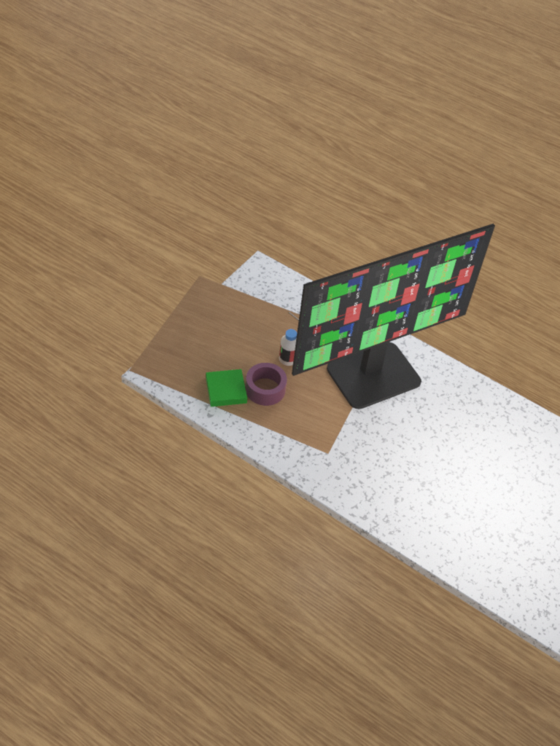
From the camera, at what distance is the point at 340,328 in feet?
7.614

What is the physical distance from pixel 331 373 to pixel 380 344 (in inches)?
6.66

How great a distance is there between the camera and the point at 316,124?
4772mm

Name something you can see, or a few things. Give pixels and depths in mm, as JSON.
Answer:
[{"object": "box", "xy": [226, 387], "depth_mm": 2483}, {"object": "bottle", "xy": [288, 347], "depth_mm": 2521}]

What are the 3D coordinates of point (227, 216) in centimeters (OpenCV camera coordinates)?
(-23.9, -70.9, 430.0)

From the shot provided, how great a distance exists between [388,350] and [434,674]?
111.3cm

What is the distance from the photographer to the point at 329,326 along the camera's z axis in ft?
7.523

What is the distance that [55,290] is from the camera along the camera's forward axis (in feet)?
12.927

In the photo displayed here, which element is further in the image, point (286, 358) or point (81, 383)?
point (81, 383)

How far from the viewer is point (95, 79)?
4.870m

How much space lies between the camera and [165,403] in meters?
2.470

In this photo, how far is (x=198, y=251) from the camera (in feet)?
13.593

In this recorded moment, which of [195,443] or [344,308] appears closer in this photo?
[344,308]

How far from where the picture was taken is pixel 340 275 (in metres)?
2.162

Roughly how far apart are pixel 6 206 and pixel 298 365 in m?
2.375

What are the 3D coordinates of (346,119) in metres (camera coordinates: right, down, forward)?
(0.337, -1.285, 4.816)

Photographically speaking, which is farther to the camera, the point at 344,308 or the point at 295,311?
the point at 295,311

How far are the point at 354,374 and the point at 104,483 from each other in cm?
122.1
